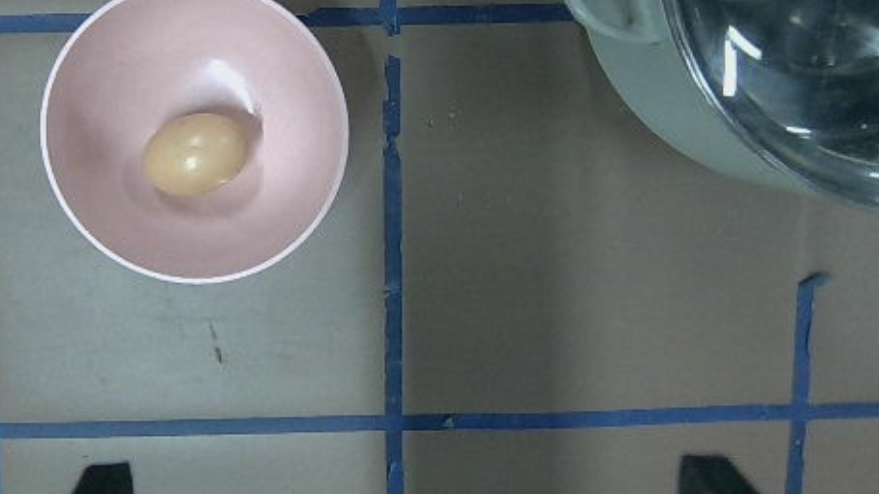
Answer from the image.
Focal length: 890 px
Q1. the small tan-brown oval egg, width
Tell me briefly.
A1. Maybe 5.4 cm.

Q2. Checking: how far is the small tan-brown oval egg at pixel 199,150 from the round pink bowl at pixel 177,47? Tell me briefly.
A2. Looks like 6.1 cm.

